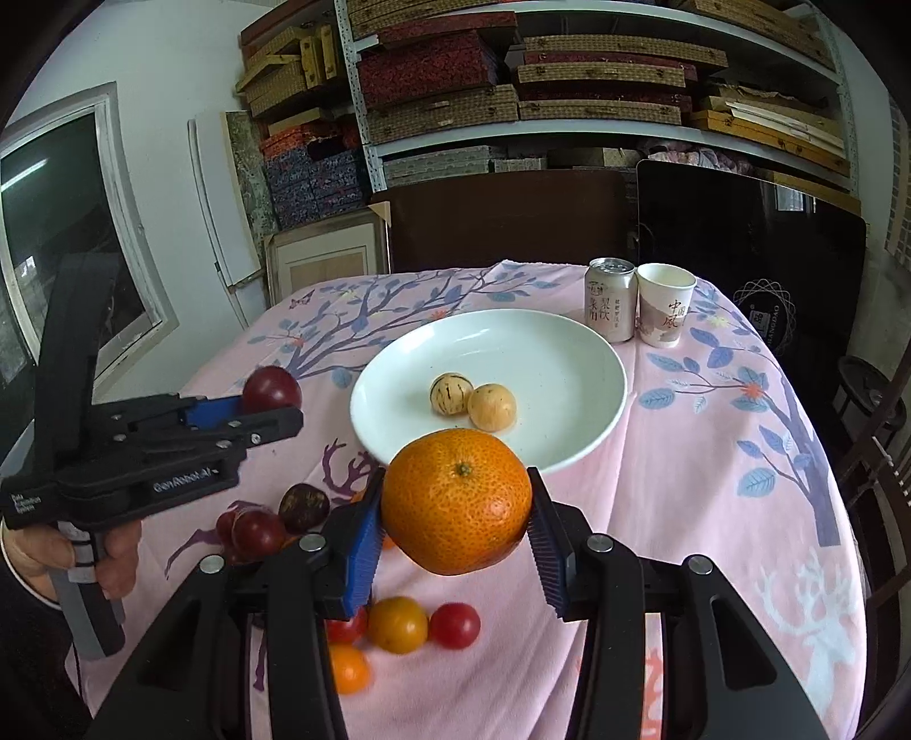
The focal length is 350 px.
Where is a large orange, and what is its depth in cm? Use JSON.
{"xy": [456, 492], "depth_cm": 8.9}
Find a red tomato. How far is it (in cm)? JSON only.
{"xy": [454, 623], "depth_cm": 16.3}
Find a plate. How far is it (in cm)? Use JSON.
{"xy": [564, 376], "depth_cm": 34.4}
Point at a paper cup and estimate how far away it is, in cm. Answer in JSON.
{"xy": [665, 286], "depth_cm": 30.7}
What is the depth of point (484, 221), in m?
1.087
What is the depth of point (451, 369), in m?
0.385
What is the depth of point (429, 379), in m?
0.377
